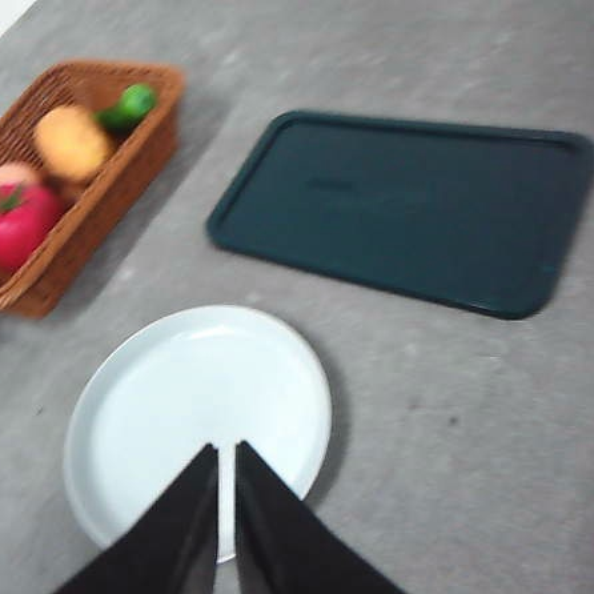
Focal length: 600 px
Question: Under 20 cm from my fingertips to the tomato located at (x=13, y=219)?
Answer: Nope

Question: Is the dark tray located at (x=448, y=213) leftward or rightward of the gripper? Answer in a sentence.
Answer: With the gripper as reference, the dark tray sits to the right.

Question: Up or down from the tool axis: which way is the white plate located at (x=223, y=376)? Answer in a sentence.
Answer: For pointing at the white plate located at (x=223, y=376), the required vertical shift in gripper coordinates is down.

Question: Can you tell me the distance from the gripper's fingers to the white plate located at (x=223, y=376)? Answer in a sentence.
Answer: The white plate is located 30.4 cm from the end effector's fingertips.

